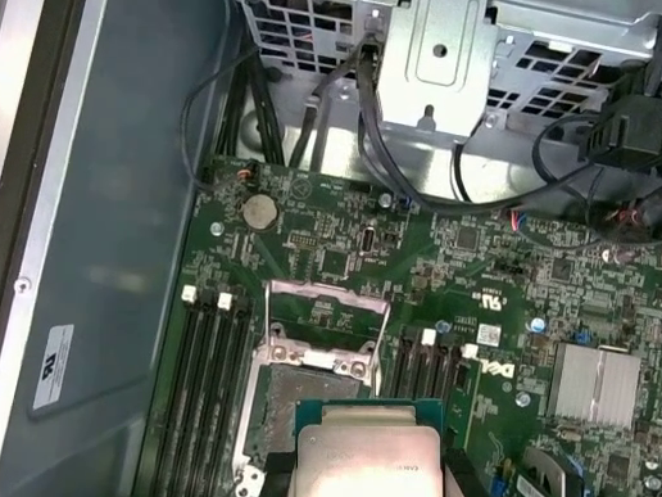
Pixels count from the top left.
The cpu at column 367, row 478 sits 145 mm from the camera.
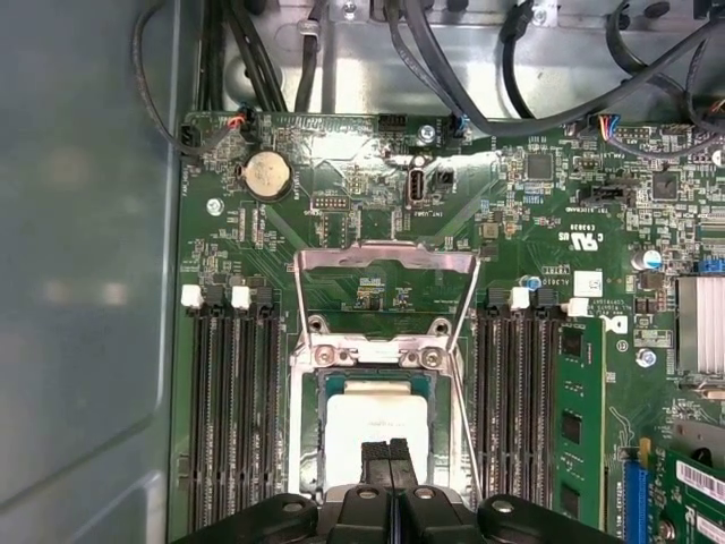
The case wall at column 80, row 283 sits 134 mm from the camera.
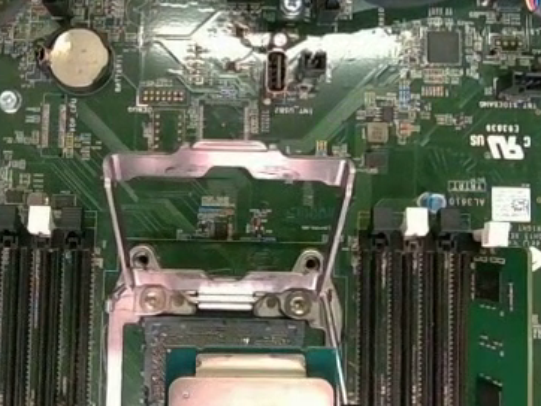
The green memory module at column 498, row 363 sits 179 mm from the camera.
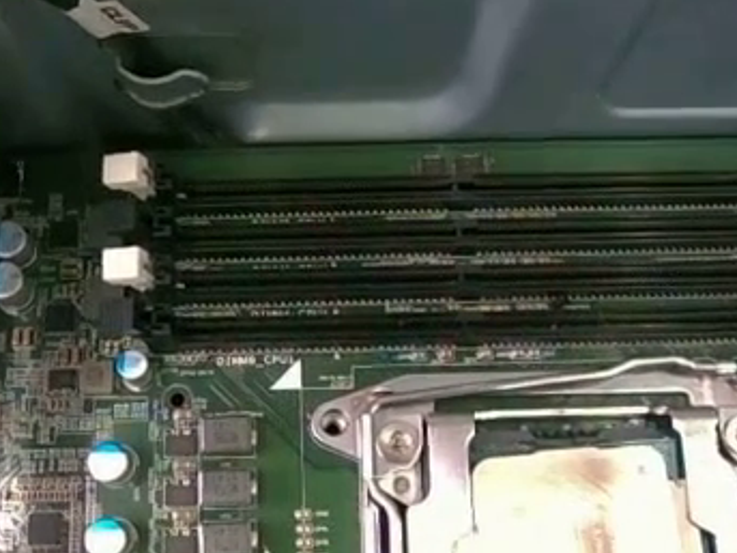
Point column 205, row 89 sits 175 mm from the camera.
